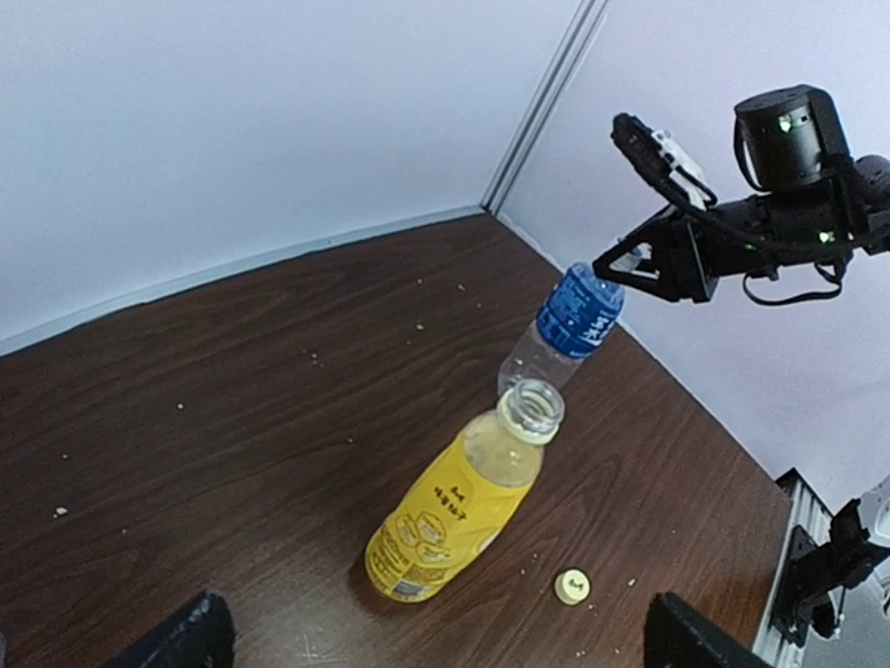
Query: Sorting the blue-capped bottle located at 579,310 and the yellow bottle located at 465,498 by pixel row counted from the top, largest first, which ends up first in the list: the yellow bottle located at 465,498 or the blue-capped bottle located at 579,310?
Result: the yellow bottle
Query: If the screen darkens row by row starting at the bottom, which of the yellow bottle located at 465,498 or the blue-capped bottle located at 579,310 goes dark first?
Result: the yellow bottle
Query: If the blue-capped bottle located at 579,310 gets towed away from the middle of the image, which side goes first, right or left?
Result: right
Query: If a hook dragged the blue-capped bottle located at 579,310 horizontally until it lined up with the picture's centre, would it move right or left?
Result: left
